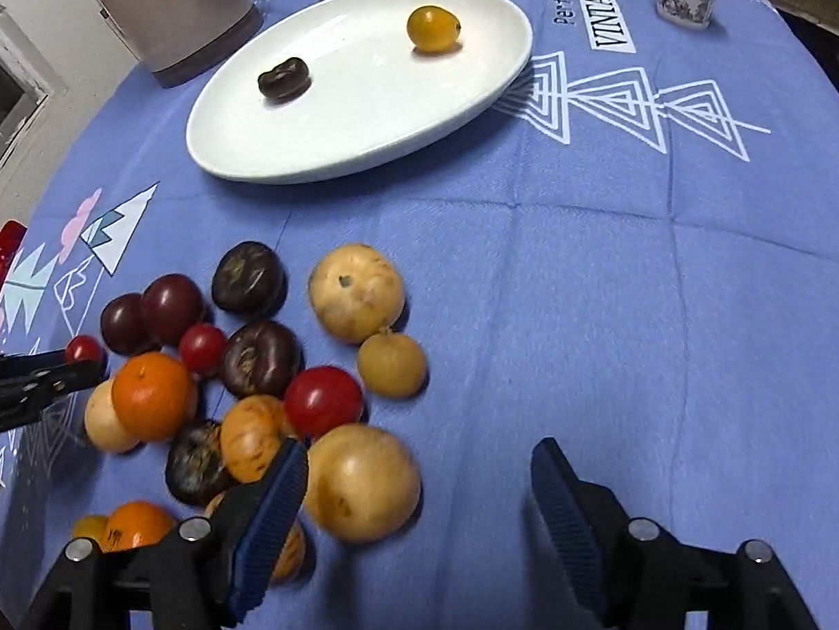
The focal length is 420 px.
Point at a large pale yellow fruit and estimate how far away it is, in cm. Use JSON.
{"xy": [362, 483], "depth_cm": 13.8}
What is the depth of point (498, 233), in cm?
20.0
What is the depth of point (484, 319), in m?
0.19
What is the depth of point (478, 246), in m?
0.20
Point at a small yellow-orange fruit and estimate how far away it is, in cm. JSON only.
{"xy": [435, 28], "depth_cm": 23.2}
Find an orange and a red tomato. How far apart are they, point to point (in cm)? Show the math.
Orange: pixel (153, 395), depth ≈ 17.1 cm
Red tomato: pixel (323, 401), depth ≈ 16.2 cm
Difference in the image plane ≈ 8.8 cm
Depth difference = 17.1 - 16.2 = 0.9 cm
Total distance = sqrt(difference in the image plane^2 + depth difference^2) = sqrt(8.8^2 + 0.9^2) = 8.8 cm
